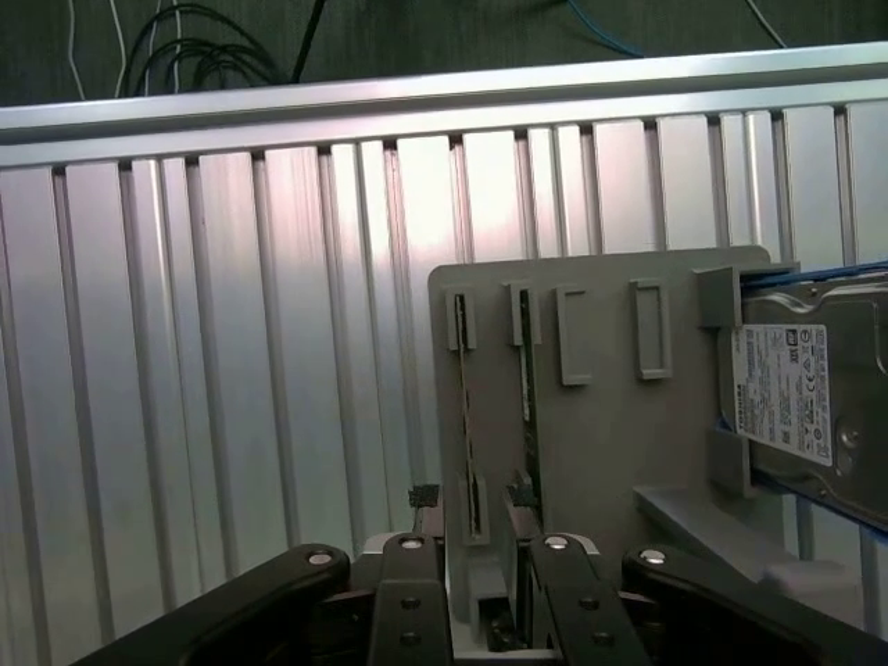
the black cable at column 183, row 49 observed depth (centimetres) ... 115.6
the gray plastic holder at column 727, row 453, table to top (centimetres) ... 4.3
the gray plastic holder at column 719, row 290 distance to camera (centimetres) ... 30.2
